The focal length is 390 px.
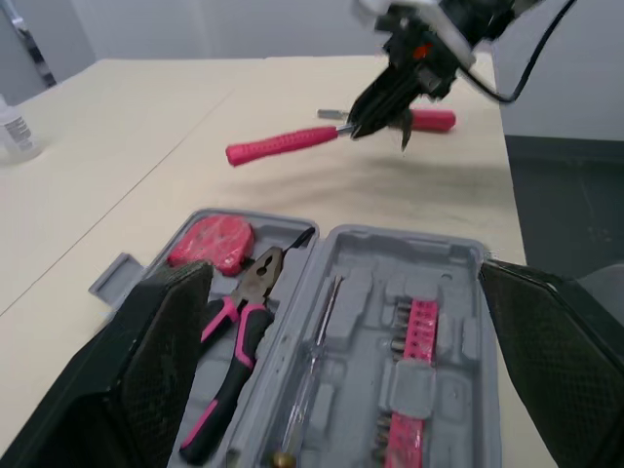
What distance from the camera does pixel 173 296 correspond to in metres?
0.073

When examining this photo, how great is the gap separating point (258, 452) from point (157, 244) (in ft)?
0.689

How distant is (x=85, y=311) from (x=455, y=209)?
0.310 metres

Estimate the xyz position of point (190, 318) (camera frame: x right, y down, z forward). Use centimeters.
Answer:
(-2.8, 1.8, 8.3)

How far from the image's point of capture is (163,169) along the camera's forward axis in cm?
43.6

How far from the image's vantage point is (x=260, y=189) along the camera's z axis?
1.251ft

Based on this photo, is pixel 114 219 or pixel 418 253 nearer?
pixel 418 253

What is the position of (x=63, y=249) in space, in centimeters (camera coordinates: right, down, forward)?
(-23.1, 1.1, 34.4)

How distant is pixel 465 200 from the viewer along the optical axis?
0.344 m

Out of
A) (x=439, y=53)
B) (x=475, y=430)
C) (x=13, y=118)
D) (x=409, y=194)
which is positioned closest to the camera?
(x=475, y=430)

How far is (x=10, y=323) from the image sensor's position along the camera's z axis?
0.281 meters

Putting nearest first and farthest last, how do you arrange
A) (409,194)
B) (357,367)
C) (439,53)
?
(357,367), (439,53), (409,194)

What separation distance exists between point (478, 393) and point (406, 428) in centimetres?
4.6

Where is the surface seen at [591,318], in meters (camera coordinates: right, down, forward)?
(0.047, 0.014, 0.065)

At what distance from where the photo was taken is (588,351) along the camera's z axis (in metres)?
0.063

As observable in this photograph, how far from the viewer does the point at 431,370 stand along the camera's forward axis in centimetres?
21.0

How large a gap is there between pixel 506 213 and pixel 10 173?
0.566 meters

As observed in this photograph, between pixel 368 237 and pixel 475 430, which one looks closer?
pixel 475 430

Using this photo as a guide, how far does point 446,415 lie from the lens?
20.2cm

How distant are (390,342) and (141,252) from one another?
8.77 inches

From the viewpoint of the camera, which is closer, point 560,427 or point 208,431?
point 560,427

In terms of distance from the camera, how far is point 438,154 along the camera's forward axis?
15.92 inches

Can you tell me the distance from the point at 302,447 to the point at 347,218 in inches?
7.55
